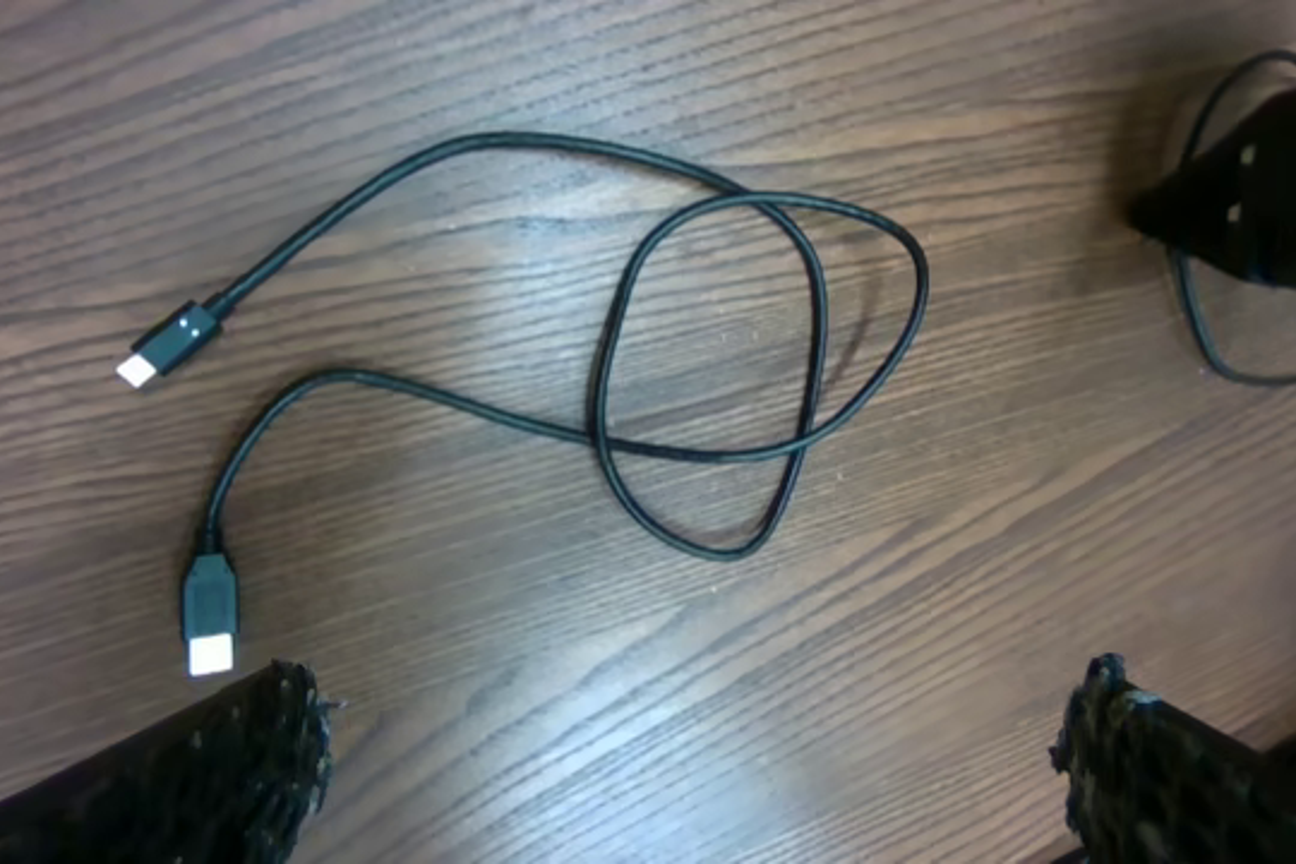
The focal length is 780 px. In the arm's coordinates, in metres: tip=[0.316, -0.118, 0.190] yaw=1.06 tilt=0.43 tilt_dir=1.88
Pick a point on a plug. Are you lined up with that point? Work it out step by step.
Plug: pixel (212, 579)
Going straight down, the gripper lands at: (536, 448)
Error right in the picture ≈ -0.105 m
Error up in the picture ≈ -0.037 m
Picture right, in the arm's axes = (cos(yaw), sin(yaw)) = (cos(1.06), sin(1.06)) = (0.489, 0.872)
Picture up, in the arm's axes = (-sin(yaw), cos(yaw)) = (-0.872, 0.489)
Move = error right × picture right + error up × picture up = -0.105 × (0.489, 0.872) + (-0.037) × (-0.872, 0.489) = (-0.019, -0.110) m
Target = tip + move = (0.316, -0.118) + (-0.019, -0.110) = (0.297, -0.228) m
Length of the move = √((-0.019)² + (-0.110)²) = 0.112 m
Lined up (within 0.02 m)? 0.112 ≥ 0.02, so no
